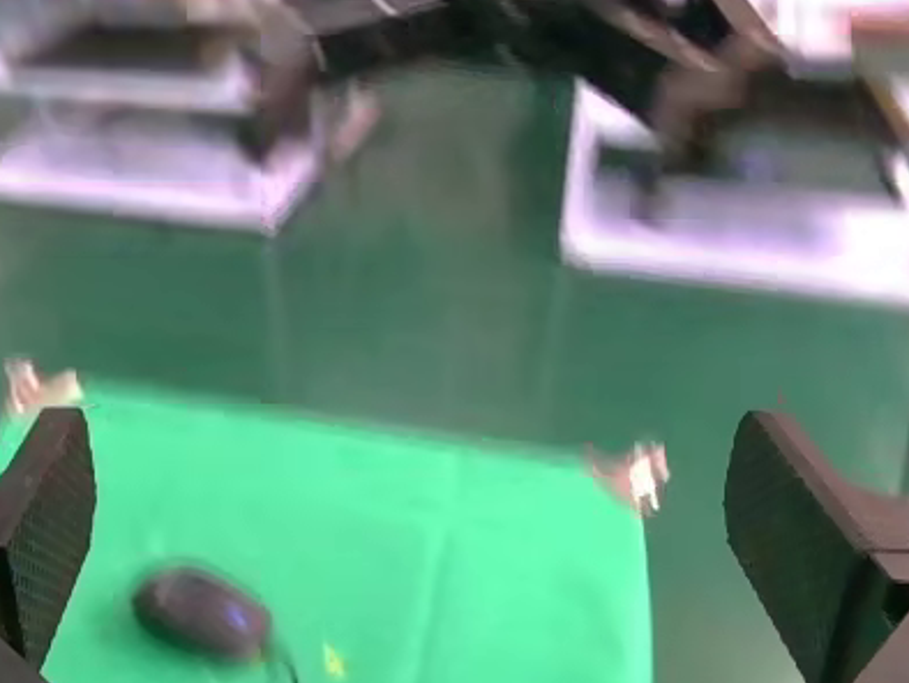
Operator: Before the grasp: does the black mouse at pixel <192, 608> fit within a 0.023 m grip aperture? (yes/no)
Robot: No
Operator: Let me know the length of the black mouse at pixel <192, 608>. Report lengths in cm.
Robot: 9.6 cm
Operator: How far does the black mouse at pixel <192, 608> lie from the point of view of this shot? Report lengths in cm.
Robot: 67.7 cm
